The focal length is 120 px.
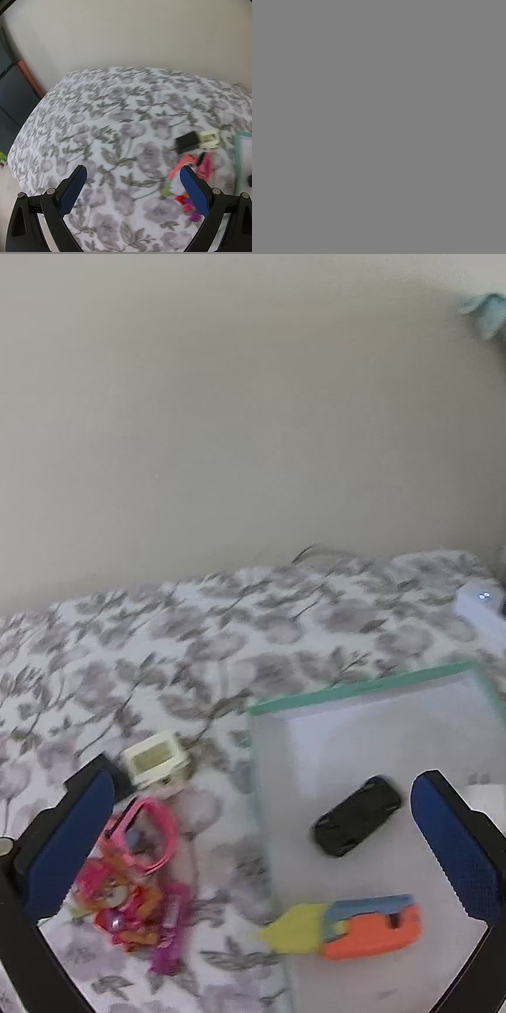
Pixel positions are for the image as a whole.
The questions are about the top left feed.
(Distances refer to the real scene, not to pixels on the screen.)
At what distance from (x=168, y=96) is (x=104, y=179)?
0.990 feet

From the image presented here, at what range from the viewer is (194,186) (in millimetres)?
74

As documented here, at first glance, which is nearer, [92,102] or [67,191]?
[67,191]

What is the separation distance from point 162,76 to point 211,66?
0.743 feet

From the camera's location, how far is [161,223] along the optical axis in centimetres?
17.0

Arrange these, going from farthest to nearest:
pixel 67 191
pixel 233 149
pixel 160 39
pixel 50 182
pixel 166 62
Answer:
1. pixel 166 62
2. pixel 160 39
3. pixel 50 182
4. pixel 233 149
5. pixel 67 191

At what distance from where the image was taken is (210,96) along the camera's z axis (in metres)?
0.318

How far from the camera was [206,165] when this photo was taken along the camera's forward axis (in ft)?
0.689

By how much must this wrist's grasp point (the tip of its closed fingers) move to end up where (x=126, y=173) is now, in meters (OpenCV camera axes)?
(-0.006, 0.062, 0.124)

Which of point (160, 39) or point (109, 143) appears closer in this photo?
point (109, 143)

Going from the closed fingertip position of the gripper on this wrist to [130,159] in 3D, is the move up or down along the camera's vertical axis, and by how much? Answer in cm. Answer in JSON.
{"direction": "down", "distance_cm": 3.5}

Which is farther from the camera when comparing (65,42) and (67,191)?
(65,42)

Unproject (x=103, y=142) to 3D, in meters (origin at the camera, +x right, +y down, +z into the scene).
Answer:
(-0.060, 0.043, 0.313)

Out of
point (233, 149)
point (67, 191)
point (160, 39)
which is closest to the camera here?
point (67, 191)

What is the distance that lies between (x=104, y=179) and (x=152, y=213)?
133 millimetres

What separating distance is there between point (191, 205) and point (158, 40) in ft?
1.793

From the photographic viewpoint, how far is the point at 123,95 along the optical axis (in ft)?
1.336

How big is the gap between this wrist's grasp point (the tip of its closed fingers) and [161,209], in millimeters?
152

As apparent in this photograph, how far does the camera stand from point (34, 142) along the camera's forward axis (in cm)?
39.2

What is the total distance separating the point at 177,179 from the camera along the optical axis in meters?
0.172

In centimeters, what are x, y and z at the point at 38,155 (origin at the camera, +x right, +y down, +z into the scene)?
(-33.2, 10.4, 34.7)

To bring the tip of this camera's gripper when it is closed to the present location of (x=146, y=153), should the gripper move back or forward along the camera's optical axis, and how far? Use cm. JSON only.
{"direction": "forward", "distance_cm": 14.1}

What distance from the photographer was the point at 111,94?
0.427 m

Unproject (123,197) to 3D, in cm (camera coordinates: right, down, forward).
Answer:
(-0.8, 15.2, 22.1)

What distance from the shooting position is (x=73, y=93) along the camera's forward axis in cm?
50.7

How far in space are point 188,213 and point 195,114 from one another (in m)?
0.255

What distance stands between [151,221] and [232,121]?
34.6cm
